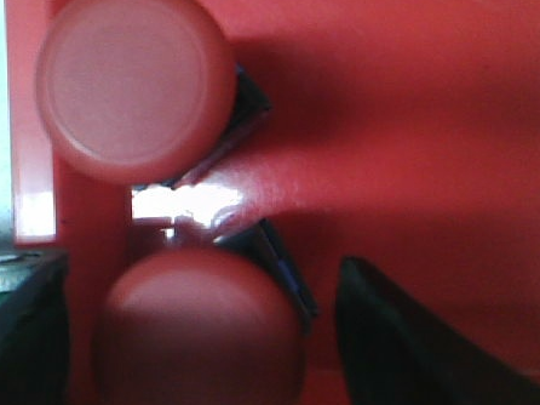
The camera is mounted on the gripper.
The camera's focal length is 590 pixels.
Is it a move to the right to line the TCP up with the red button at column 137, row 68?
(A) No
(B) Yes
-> (A)
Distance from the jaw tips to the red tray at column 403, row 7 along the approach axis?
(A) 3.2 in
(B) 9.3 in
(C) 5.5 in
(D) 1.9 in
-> (A)
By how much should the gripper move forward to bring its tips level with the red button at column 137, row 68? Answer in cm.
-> 0.9 cm
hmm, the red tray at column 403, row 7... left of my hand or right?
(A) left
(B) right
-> (B)
